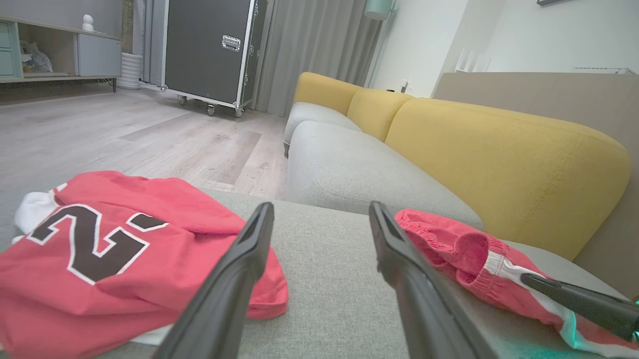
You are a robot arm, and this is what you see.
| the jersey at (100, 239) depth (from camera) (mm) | 175 |
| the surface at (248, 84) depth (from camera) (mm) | 2658 |
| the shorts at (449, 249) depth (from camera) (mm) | 304 |
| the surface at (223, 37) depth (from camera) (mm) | 2105 |
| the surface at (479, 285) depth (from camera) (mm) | 270 |
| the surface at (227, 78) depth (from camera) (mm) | 2246 |
